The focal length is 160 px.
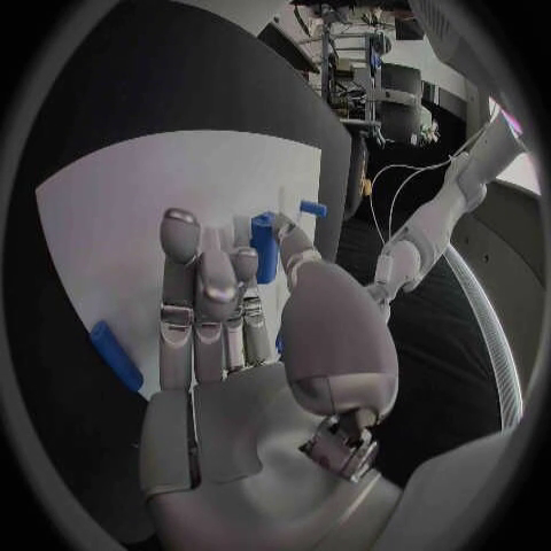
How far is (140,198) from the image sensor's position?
3.08 inches

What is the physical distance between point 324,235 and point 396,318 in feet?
3.571

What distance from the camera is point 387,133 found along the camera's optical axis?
778 mm

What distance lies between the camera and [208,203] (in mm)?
126

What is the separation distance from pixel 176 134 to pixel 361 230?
9.174 feet

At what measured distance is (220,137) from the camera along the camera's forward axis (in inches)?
4.49

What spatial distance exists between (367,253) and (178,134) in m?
2.238

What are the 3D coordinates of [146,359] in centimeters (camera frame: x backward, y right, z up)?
(-10.5, -11.6, -6.3)

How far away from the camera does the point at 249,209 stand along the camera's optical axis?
0.555 ft

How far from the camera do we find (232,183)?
0.140 m

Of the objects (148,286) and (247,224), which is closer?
(148,286)

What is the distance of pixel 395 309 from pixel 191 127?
5.031 feet

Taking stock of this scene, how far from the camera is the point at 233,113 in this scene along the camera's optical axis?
118 millimetres

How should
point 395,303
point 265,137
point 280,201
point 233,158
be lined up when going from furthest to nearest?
point 395,303 > point 280,201 > point 265,137 > point 233,158

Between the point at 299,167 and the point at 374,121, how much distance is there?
1093 mm

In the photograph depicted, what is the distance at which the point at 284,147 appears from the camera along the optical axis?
0.619 ft

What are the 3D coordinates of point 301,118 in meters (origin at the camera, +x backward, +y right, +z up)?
(-0.208, 0.049, 0.213)

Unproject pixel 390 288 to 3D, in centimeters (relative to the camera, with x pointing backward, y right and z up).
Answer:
(-28.8, 26.8, -2.5)

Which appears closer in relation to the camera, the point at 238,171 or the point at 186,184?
the point at 186,184

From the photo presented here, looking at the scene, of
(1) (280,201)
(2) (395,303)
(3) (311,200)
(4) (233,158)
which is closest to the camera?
(4) (233,158)

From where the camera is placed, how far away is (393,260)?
0.929ft

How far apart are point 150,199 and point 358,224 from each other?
3000mm

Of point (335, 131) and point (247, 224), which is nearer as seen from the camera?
point (247, 224)
